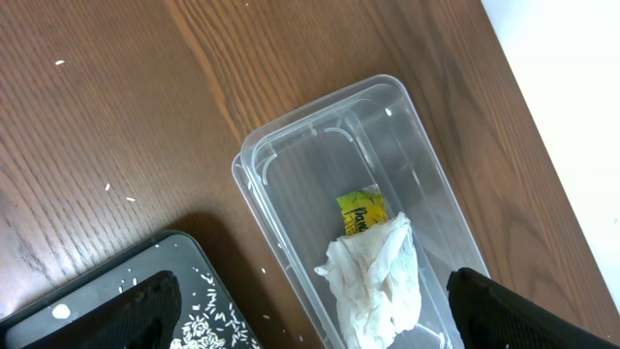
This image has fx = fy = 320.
Operator: Please tell me whether the spot at pixel <497, 139> or the spot at pixel <232, 65> is farther from the camera.
a. the spot at pixel <232, 65>
b. the spot at pixel <497, 139>
Robot: b
Operator: Please tell me whether the spot at pixel <7, 201> or the spot at pixel <502, 311> is farther from the camera.
a. the spot at pixel <7, 201>
b. the spot at pixel <502, 311>
Robot: a
Operator: Please tell me whether the spot at pixel <240, 38> or the spot at pixel <104, 264> is farther from the camera.
a. the spot at pixel <240, 38>
b. the spot at pixel <104, 264>
Robot: a
Operator: Depth of the spot at pixel <192, 111> from the viewer?
a. 0.551 m
b. 0.161 m
c. 0.298 m
d. 0.087 m
Robot: c
Operator: I need the actual distance from the spot at pixel <232, 65> to the spot at pixel <240, 38>, not the on-screen one.
a. 0.029 m
b. 0.019 m
Robot: a
Operator: Calculate the distance from the spot at pixel <192, 111> to the spot at pixel <104, 264>.
a. 0.098 m
b. 0.156 m
Robot: b
